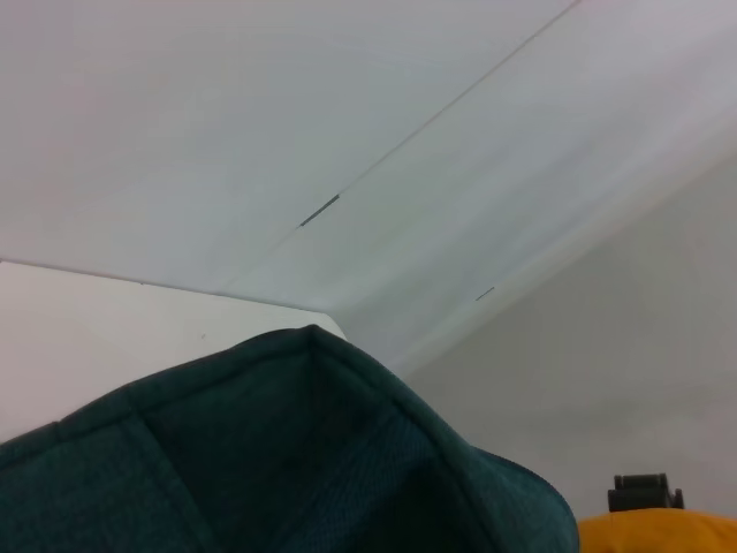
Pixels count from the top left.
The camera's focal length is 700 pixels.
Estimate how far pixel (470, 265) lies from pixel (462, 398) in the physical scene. 68.7 centimeters
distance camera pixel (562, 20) 54.9 centimeters
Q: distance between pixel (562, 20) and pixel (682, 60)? 31.6 centimeters
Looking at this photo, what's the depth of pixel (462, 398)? 167.3 centimeters
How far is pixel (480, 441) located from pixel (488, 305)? 38.1 centimeters
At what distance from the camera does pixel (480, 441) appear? 165.8 centimeters
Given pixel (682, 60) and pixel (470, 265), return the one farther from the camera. Pixel (470, 265)
